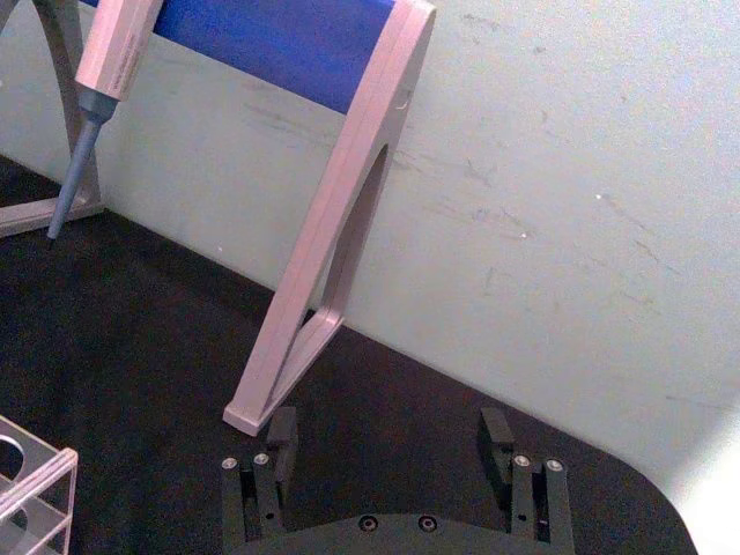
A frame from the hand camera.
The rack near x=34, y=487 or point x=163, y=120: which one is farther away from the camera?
point x=163, y=120

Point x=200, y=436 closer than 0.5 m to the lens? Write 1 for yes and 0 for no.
1

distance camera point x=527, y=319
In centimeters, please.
41.2 cm

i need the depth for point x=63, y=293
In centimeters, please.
35.4 cm

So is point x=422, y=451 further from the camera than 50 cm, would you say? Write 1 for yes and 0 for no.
0

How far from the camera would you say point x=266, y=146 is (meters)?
0.420 m

